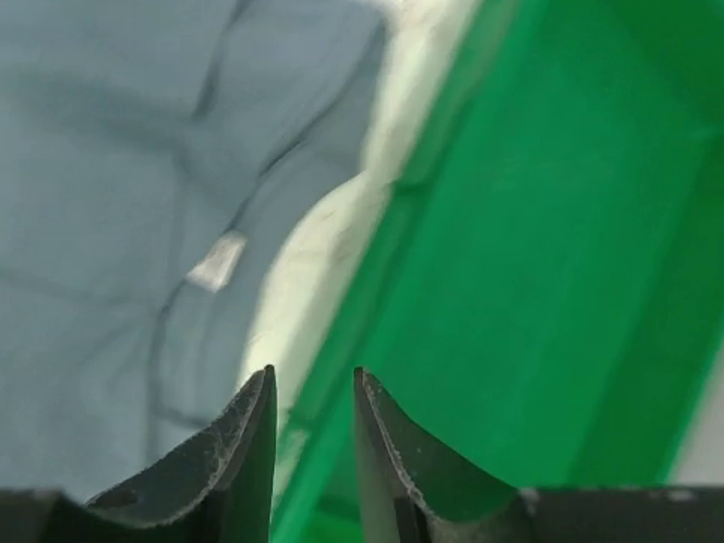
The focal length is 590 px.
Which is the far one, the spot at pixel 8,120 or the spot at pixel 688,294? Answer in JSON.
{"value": "spot at pixel 688,294"}
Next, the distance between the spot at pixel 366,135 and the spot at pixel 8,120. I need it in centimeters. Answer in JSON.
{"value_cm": 16.3}
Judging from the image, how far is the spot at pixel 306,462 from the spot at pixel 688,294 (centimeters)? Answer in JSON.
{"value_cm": 30.0}
